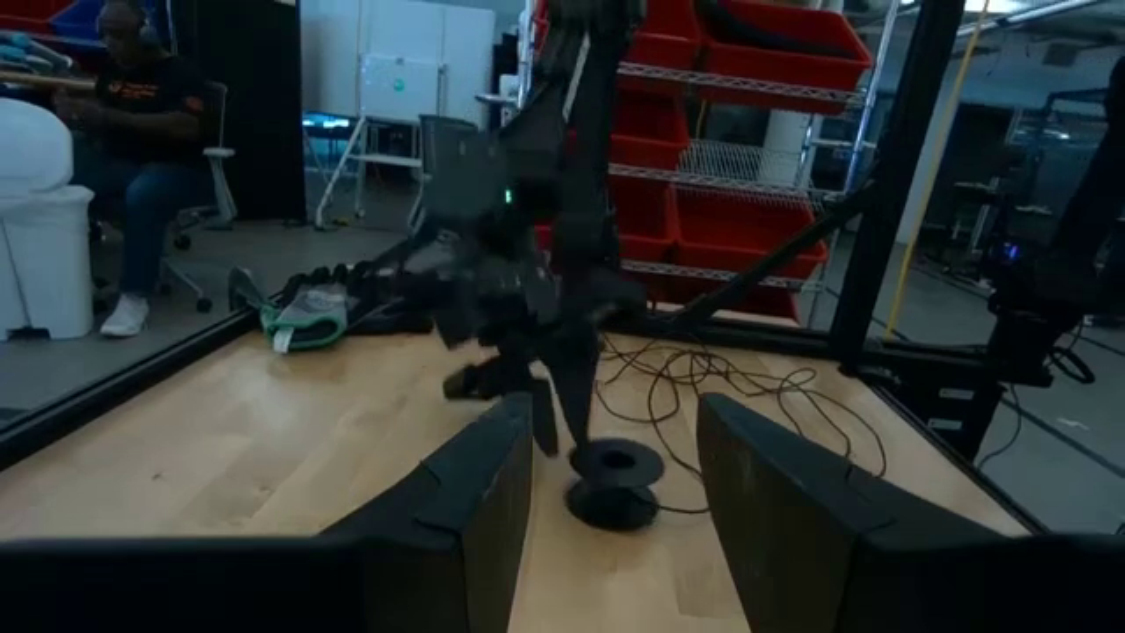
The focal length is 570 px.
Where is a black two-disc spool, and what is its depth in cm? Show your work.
Location: (619, 466)
Edge pixels: (608, 530), (619, 441)
Size in the image = √((619 - 608)² + (530 - 441)²) = 90 px
True size ≈ 6.2 cm
Distance = focal length × true size / size in the image = 570 × 6.2 / 90 = 39.3 cm
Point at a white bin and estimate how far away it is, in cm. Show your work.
Location: (44, 220)
Edge pixels: (46, 192), (46, 329)
Size in the image = 329 - 192 = 137 px
True size ≈ 56.2 cm
Distance = focal length × true size / size in the image = 570 × 56.2 / 137 = 233.8 cm
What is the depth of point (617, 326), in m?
0.750
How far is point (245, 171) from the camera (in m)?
3.776
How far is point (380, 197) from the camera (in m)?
4.859
